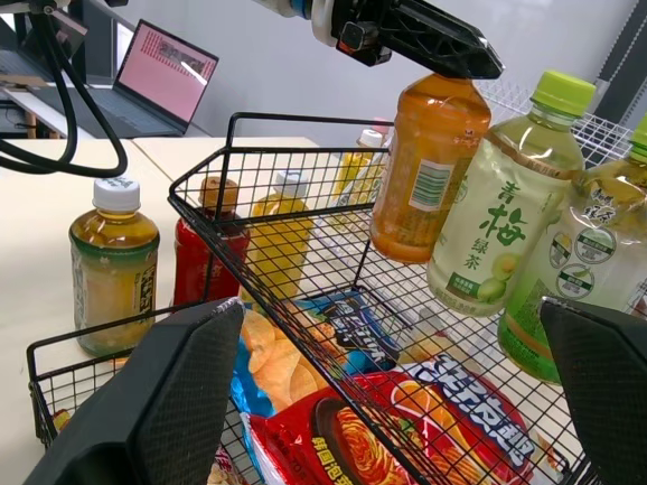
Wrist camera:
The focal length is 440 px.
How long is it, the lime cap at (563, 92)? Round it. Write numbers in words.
one inch
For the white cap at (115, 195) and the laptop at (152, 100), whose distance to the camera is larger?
the laptop
